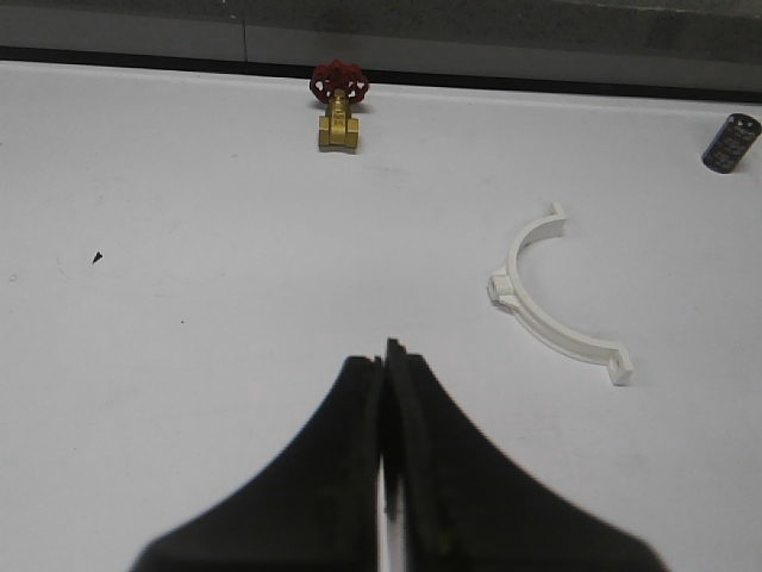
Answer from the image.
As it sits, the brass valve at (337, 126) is 0.026 metres tall.
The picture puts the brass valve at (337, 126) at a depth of 0.495 metres.
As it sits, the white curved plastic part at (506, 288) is 0.020 metres tall.
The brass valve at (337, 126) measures 0.030 metres across.
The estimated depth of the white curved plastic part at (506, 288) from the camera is 0.407 metres.
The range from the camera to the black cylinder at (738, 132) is 0.502 metres.
